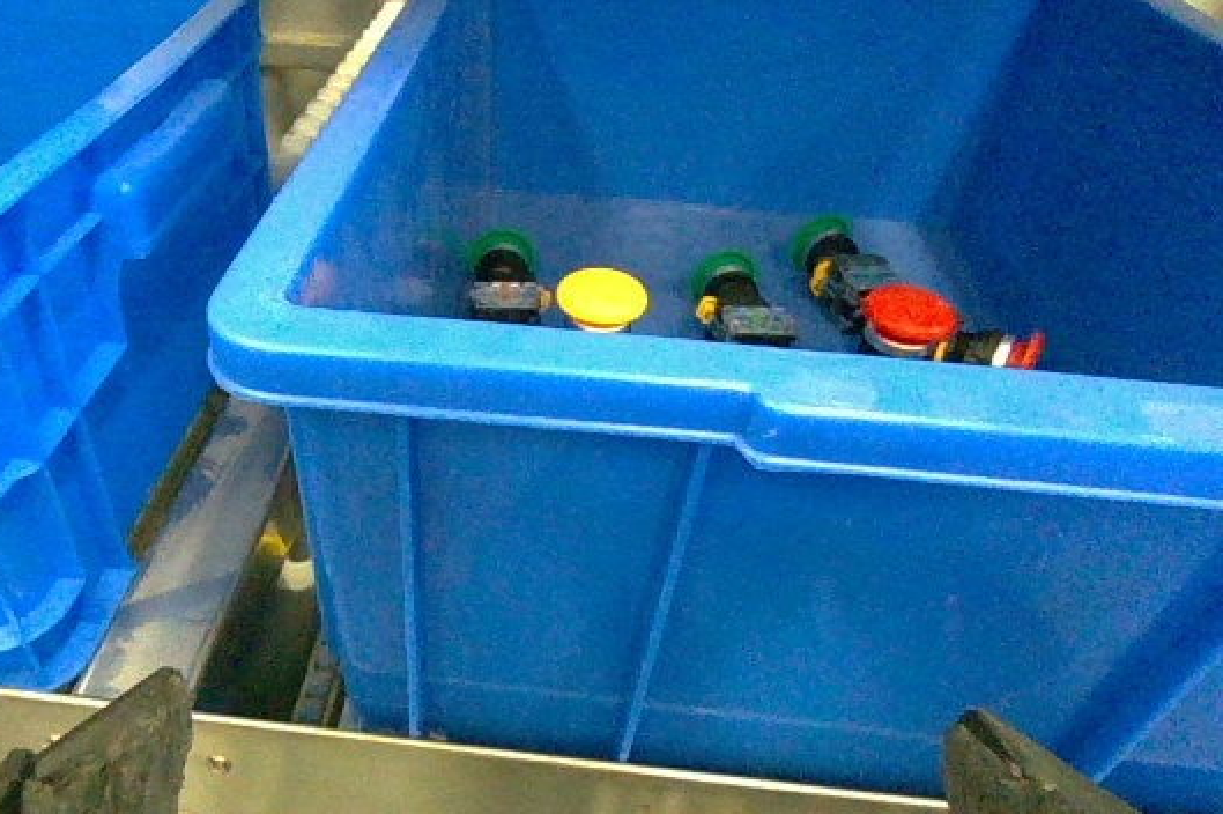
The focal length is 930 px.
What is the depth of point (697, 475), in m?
0.201
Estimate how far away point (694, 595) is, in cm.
23.5
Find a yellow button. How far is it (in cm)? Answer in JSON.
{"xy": [599, 294], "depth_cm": 45.4}
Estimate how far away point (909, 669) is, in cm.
24.5
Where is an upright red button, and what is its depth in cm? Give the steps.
Pixel: (909, 320)
Edge pixels: (862, 316), (959, 323)
Span in the image = sqrt((959 - 862)^2 + (323 - 316)^2) = 97 px
Real span: about 4.8 cm
Distance from the camera = focal length * real span / span in the image = 930 * 4.8 / 97 = 46.0 cm
